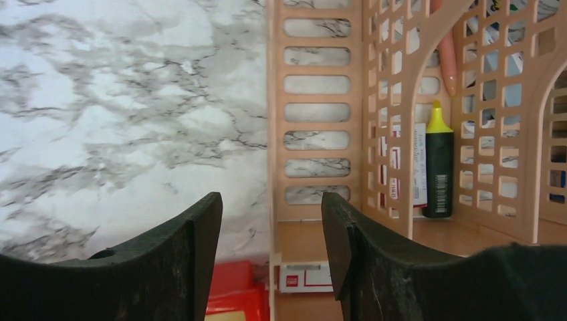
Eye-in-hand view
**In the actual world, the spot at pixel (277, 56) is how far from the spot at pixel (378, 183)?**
13.5 cm.

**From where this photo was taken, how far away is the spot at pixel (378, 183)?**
22.3 cm.

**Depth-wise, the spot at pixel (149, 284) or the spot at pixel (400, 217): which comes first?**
The spot at pixel (149, 284).

